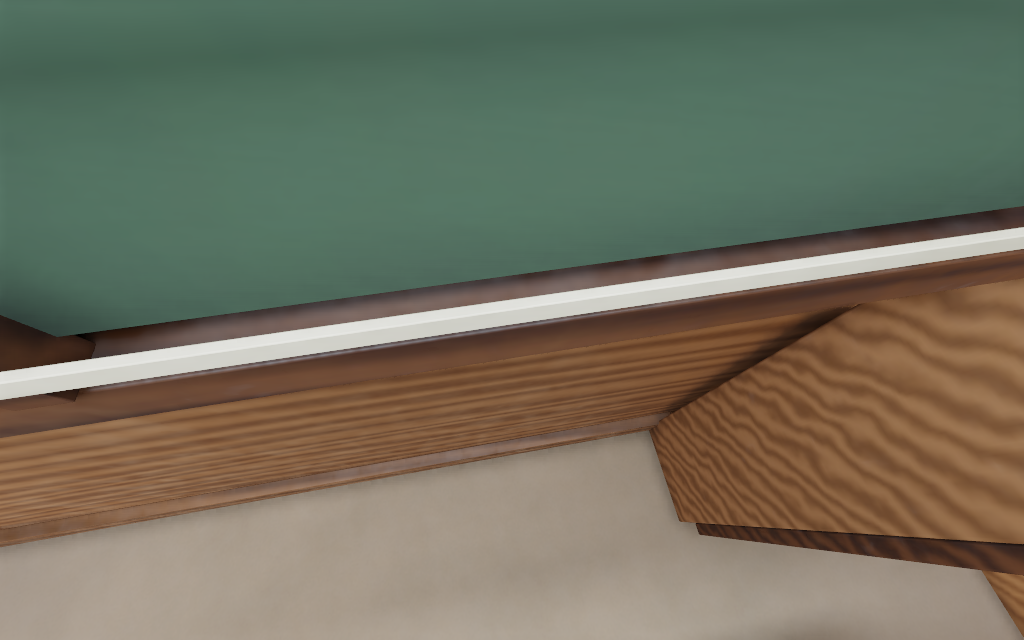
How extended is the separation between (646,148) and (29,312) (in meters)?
0.29

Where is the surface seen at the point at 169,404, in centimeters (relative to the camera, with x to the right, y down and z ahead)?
(-21.8, 5.4, 23.4)

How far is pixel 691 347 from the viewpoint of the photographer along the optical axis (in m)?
0.56

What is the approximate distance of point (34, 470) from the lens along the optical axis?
1.788 feet

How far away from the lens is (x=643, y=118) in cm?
13.9

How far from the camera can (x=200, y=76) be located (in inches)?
4.04

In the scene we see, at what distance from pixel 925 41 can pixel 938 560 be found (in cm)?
59.2

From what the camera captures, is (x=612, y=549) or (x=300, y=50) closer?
(x=300, y=50)

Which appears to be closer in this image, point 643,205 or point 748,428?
point 643,205

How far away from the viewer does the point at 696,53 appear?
0.12m

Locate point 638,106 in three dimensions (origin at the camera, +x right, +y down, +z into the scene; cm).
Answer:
(4.6, -7.8, 13.4)

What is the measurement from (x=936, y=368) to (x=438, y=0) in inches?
22.13

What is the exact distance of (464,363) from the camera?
0.26 meters

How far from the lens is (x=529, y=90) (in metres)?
0.12

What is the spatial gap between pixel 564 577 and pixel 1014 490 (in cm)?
86.1

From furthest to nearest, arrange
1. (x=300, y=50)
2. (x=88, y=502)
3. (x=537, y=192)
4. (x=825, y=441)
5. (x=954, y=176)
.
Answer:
1. (x=88, y=502)
2. (x=825, y=441)
3. (x=954, y=176)
4. (x=537, y=192)
5. (x=300, y=50)

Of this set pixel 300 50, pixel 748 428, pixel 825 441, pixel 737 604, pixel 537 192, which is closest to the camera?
pixel 300 50

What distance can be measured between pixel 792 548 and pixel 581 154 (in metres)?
1.30

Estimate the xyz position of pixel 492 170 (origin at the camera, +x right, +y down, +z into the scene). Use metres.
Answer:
(-0.008, -0.060, 0.148)

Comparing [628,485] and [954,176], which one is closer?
[954,176]

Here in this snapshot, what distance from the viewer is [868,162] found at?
182mm

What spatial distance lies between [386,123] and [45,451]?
2.343ft

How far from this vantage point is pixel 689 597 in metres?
0.94
